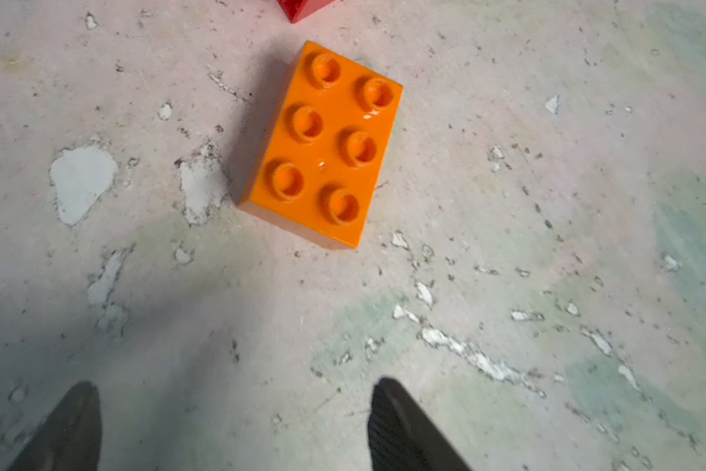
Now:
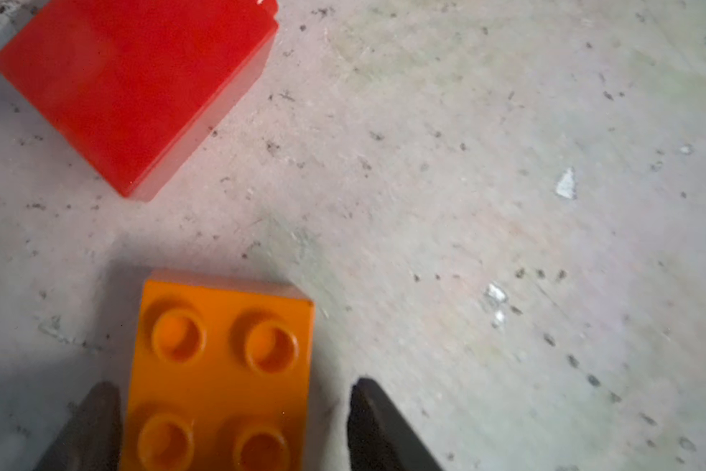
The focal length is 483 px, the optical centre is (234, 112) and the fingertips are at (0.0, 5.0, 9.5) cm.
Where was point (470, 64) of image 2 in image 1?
[506, 14]
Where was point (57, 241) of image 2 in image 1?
[230, 27]
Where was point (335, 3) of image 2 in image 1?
out of view
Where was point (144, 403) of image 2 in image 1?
[298, 102]
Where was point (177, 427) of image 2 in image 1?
[318, 116]
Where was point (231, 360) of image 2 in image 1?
[353, 93]
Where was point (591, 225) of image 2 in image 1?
[563, 132]
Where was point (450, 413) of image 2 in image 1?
[456, 213]
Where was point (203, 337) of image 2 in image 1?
[342, 72]
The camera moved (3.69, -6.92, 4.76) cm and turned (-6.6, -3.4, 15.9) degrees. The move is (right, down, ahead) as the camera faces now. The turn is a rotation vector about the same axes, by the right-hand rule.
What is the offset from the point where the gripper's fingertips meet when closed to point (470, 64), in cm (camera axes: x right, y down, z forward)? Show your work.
In image 1: (506, 14)
Lens distortion: small
With the camera's turn undone = (506, 14) rotated by (6.6, 3.4, -15.9) degrees = (508, -131)
Disparity in y = -131 - 64 = -195 px
Pixels from centre = -131 - 112 = -243 px
Depth = (focal length · move down - pixels from centre · move ahead) / disparity = (483 · (-6.92) - (-243) · 4.76) / (-195) = (-3342.36 - (-1156.68)) / (-195) = -2185.68 / (-195) = 11.2 cm
Right of the camera = (x - centre x) · depth / focal length = (470 - 234) · 11.2 / 483 = 5.5 cm
Down from the camera = (y - centre y) · depth / focal length = (64 - 112) · 11.2 / 483 = -1.1 cm
From the fingertips = (right, down, depth) - fingertips = (5.5, -1.1, 11.2) - (0.0, 5.0, 9.5) = (5.5, -6.1, 1.7) cm
Between the fingers? no
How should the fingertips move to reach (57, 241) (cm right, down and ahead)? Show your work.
In image 1: (230, 27)
Lens distortion: small
With the camera's turn undone = (230, 27) rotated by (6.6, 3.4, -15.9) degrees = (227, -31)
Disparity in y = -31 - 241 = -272 px
Pixels from centre = -31 - 112 = -143 px
Depth = (focal length · move down - pixels from centre · move ahead) / disparity = (483 · (-6.92) - (-143) · 4.76) / (-272) = (-3342.36 - (-680.68)) / (-272) = -2661.68 / (-272) = 9.8 cm
Right of the camera ≈ -3.6 cm
Down from the camera ≈ 2.4 cm
From the fingertips = (right, down, depth) - fingertips = (-3.6, 2.4, 9.8) - (0.0, 5.0, 9.5) = (-3.6, -2.6, 0.3) cm
Between the fingers? no
